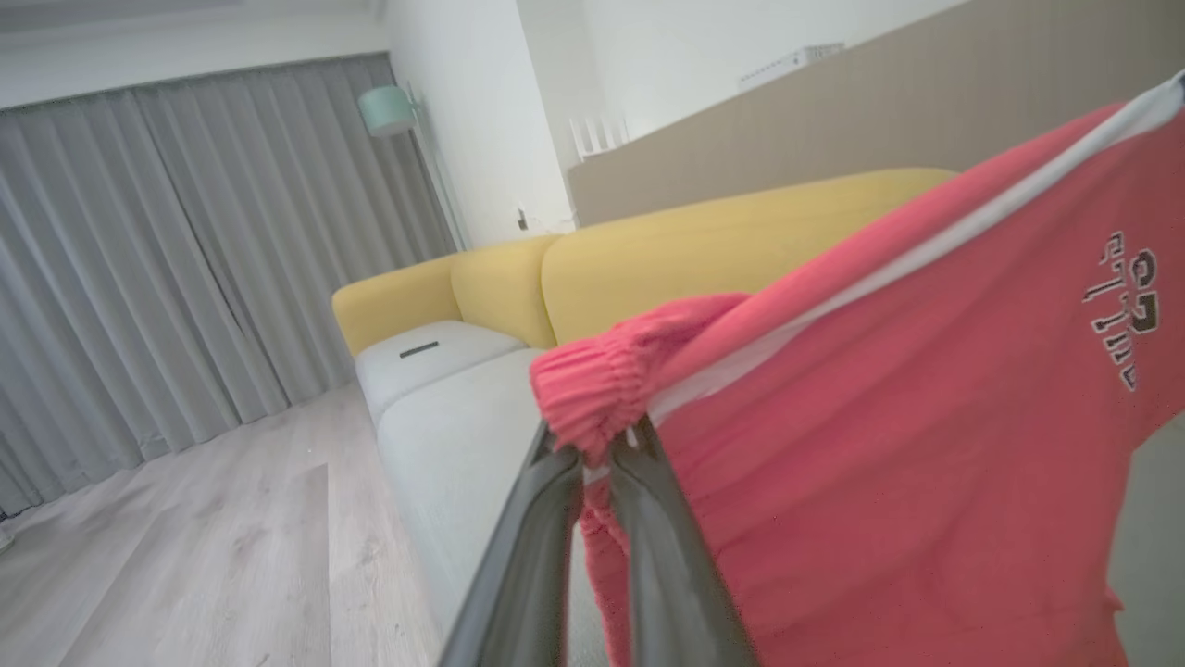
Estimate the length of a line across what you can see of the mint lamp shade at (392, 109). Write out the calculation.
Actual span ≈ 32.1 cm
Opposite edges: (362, 118), (415, 103)
Apparent span = √((415 - 362)² + (118 - 103)²) = 55 px
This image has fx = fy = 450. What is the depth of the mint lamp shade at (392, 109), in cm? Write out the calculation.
Depth = focal length · actual span / apparent span = 450 · 32.1 / 55 = 262.6 cm
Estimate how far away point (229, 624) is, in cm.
109.6
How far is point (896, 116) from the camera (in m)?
0.75
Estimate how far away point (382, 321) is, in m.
2.44
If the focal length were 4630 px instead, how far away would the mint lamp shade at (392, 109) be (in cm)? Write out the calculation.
Depth = focal length · actual span / apparent span = 4630 · 32.1 / 55 = 2702.2 cm
